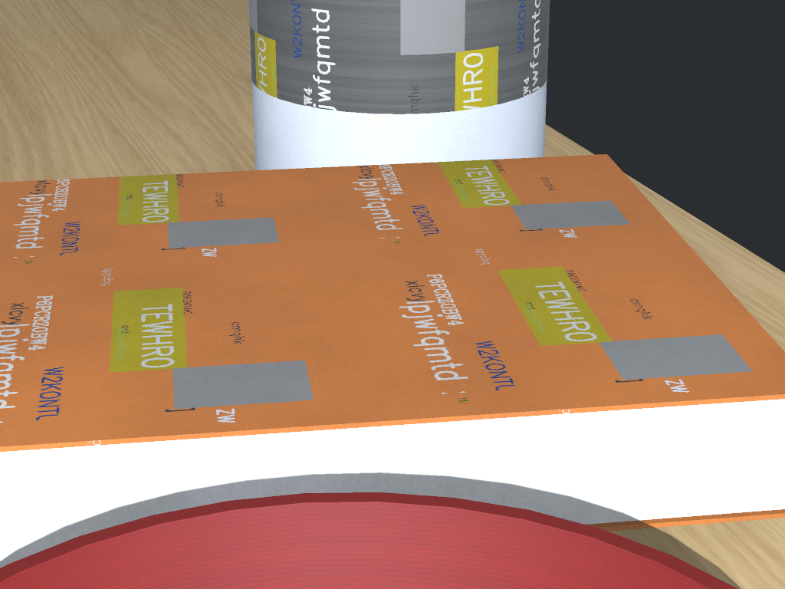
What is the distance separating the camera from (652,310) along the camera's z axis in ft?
1.11

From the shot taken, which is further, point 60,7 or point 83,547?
point 60,7

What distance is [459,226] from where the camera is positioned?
38.9 centimetres

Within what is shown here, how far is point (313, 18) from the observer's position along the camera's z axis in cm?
43.2

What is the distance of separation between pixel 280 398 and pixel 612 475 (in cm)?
6.5

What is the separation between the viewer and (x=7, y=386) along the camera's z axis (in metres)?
0.31

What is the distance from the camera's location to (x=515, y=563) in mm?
244

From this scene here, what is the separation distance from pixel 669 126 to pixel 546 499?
31.60 inches

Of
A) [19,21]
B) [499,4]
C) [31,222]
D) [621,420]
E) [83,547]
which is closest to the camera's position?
[83,547]

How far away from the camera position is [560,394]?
0.992 feet

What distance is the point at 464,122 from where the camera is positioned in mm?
440

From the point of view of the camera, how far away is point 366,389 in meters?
0.30

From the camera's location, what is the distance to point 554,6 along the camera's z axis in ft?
4.01

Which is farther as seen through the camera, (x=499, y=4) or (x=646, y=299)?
(x=499, y=4)

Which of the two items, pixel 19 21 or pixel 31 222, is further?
pixel 19 21

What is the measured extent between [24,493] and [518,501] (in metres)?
0.09

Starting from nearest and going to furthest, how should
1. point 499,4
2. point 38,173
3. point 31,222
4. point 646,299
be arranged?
point 646,299 → point 31,222 → point 499,4 → point 38,173

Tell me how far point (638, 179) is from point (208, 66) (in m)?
0.54

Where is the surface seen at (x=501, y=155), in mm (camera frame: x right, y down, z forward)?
(31, -39, 451)

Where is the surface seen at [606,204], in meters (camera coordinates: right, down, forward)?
(0.054, -0.023, 0.404)

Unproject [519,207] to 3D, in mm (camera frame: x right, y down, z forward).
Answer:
(32, -22, 402)

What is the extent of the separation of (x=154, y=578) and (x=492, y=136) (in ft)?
0.76

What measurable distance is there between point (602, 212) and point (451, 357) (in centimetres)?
9.6
